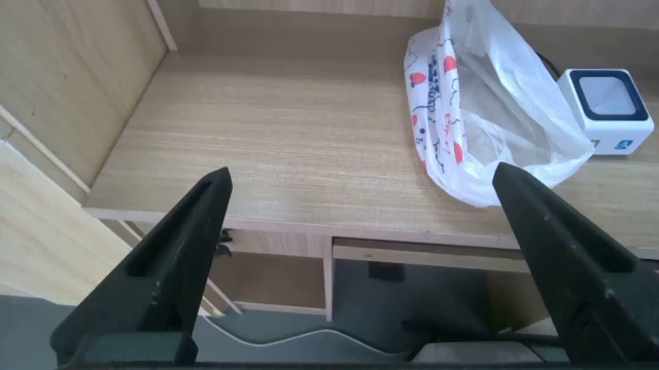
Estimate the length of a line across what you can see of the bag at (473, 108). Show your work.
Physical size ~ 21.6 cm
Edges: (416, 142), (544, 67)
Size in the image = sqrt((544 - 416)**2 + (142 - 67)**2) = 148 px
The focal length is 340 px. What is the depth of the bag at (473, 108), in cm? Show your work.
Depth = focal length * physical size / size in the image = 340 * 21.6 / 148 = 49.6 cm
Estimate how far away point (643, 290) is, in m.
0.075
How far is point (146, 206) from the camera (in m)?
0.429
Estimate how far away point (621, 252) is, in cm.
8.4
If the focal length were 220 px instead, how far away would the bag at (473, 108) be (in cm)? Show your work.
Depth = focal length * physical size / size in the image = 220 * 21.6 / 148 = 32.1 cm
